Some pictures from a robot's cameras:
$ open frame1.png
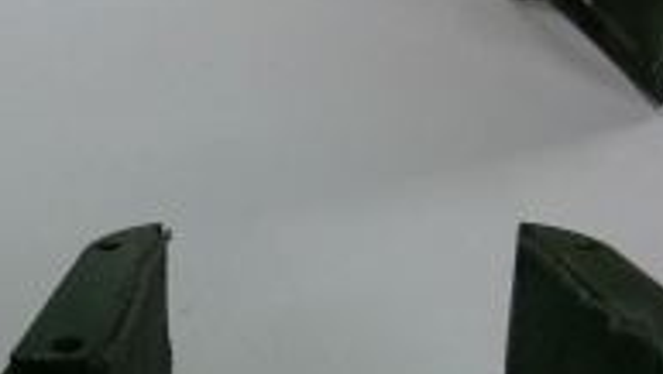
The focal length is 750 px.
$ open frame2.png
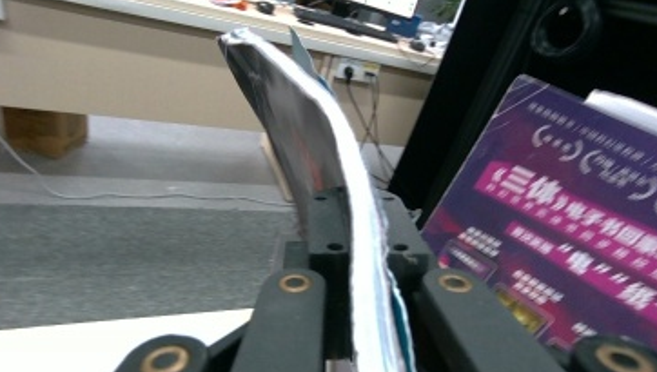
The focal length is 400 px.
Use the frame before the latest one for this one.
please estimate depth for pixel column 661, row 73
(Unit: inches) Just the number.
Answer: 11.9
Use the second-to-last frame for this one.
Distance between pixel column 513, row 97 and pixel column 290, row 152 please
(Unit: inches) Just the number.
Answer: 4.0
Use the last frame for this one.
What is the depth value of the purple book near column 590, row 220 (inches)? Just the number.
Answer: 9.3
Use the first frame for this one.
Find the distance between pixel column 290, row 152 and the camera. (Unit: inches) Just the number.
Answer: 8.7
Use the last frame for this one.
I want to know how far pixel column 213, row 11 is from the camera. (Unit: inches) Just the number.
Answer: 49.5
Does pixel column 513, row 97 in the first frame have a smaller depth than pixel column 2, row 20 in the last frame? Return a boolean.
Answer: True
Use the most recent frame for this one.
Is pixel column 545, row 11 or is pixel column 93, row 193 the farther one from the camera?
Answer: pixel column 93, row 193
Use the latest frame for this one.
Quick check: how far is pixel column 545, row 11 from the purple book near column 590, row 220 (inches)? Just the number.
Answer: 45.7
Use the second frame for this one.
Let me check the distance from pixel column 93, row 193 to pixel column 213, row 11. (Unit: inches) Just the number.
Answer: 32.5
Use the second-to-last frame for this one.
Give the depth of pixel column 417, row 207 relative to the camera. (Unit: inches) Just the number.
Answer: 8.6
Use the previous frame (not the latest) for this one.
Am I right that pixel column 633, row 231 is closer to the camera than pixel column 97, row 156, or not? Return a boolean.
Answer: False
